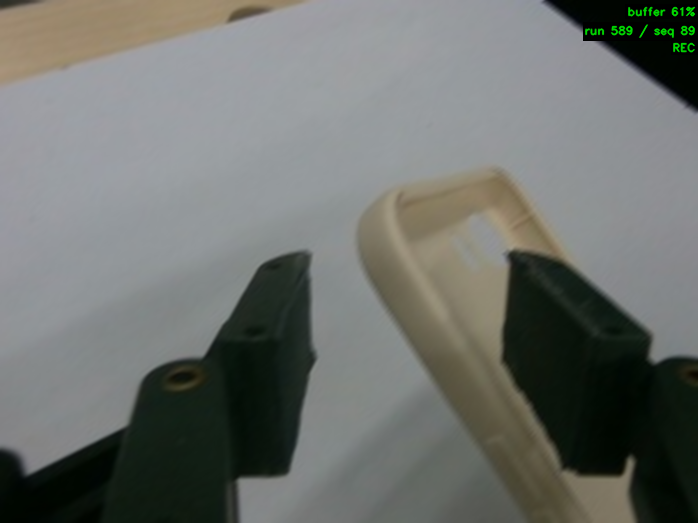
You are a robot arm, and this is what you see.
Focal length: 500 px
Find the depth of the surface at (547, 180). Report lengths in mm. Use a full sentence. Relative to the camera, the surface at (547, 180) sits at a depth of 326 mm.
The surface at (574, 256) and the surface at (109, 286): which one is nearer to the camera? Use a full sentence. The nearer to the camera, of the surface at (574, 256) and the surface at (109, 286), is the surface at (109, 286).
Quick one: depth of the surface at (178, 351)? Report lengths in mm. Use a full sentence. The surface at (178, 351) lies at roughly 220 mm from the camera.
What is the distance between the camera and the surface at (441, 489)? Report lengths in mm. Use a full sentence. The z-distance from the camera to the surface at (441, 489) is 210 mm.
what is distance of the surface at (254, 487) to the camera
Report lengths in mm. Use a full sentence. The surface at (254, 487) sits 197 mm from the camera.
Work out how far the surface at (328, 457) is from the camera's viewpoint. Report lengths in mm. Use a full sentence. The surface at (328, 457) is at a depth of 208 mm.
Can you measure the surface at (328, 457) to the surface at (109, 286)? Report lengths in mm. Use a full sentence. The actual distance between the surface at (328, 457) and the surface at (109, 286) is close to 124 mm.
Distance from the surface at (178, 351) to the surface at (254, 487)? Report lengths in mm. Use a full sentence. The Euclidean distance from the surface at (254, 487) to the surface at (178, 351) measures 66 mm.
